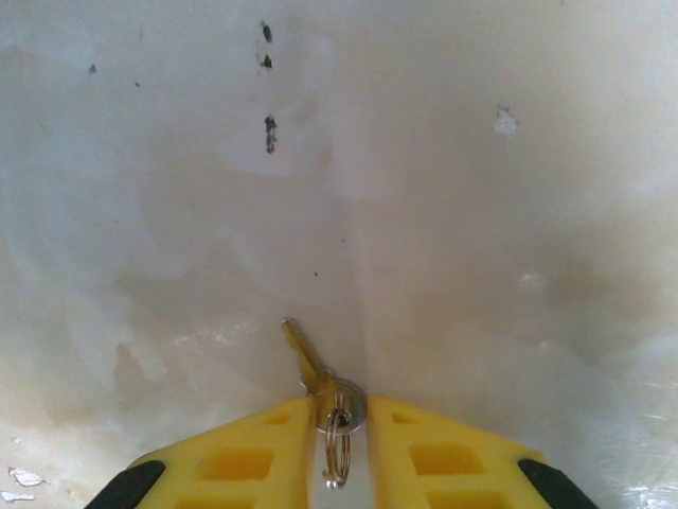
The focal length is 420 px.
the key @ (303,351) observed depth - 89 mm
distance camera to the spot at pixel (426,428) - 74 mm
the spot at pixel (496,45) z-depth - 65 mm
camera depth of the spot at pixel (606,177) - 70 mm
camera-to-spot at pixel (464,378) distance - 87 mm
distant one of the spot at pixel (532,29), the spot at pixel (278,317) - The spot at pixel (278,317)
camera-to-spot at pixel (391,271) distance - 81 mm
